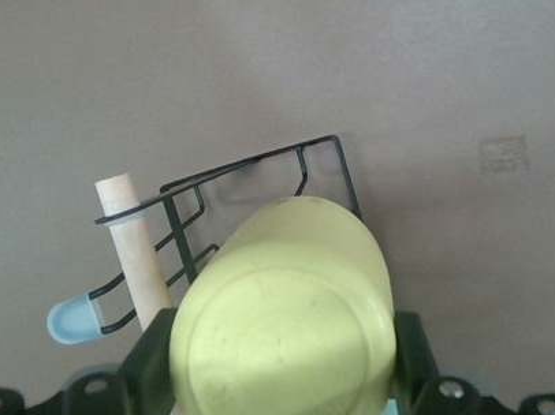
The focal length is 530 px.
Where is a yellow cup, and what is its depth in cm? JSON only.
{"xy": [283, 346], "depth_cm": 12.5}
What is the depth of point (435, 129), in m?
0.349
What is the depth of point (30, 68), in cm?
39.0
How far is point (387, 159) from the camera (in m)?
0.356
